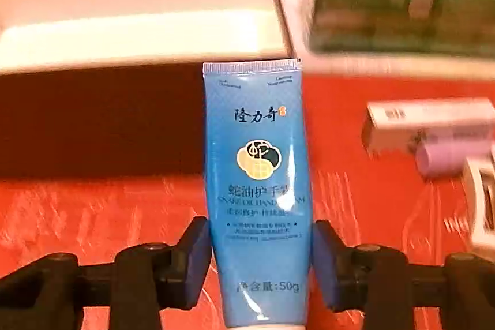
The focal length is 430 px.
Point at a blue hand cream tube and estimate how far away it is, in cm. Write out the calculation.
Location: (258, 183)
Opposite edges: (207, 207), (311, 199)
Apparent span = √((311 - 207)² + (207 - 199)²) = 104 px
True span ≈ 3.9 cm
Distance = focal length · true span / apparent span = 430 · 3.9 / 104 = 16.1 cm
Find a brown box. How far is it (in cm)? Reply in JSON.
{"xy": [8, 78], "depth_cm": 25.1}
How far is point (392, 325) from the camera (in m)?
0.068
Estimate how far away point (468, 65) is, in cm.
46.2
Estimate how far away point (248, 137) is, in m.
0.169
